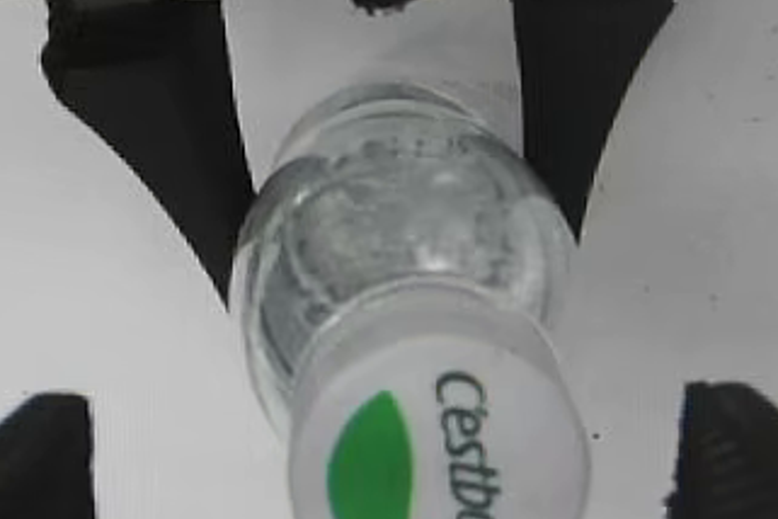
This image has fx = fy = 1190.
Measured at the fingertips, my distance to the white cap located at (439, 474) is 5mm.
